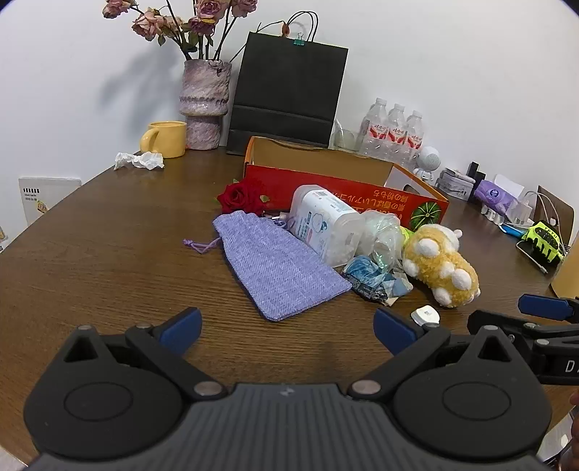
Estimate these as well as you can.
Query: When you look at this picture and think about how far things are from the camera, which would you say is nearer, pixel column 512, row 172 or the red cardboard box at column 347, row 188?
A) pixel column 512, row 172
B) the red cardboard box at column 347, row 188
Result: B
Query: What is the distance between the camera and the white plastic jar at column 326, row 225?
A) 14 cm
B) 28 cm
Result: B
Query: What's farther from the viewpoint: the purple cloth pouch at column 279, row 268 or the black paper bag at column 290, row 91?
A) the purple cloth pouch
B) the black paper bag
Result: B
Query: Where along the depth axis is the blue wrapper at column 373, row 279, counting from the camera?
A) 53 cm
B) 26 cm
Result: B
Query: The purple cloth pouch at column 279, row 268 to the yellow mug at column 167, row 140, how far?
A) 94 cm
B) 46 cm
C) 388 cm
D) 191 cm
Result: B
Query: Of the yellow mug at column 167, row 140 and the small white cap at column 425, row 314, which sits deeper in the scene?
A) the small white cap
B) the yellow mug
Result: B
